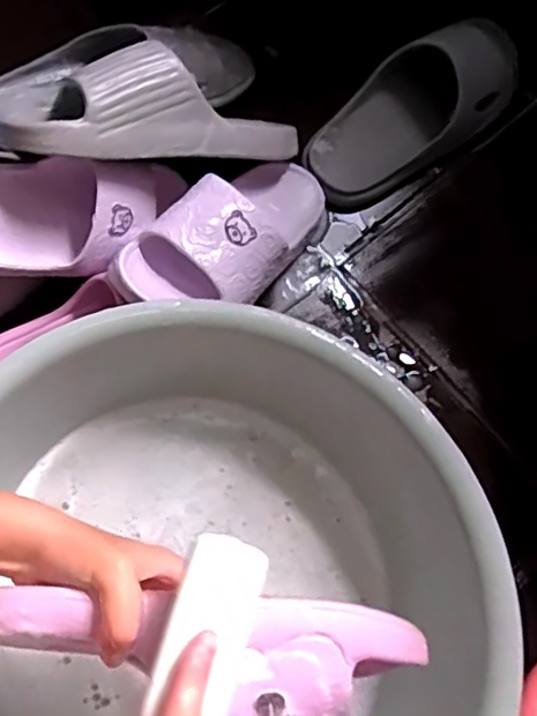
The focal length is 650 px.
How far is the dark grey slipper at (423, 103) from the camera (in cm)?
63.5
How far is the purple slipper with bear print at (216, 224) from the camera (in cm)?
54.6
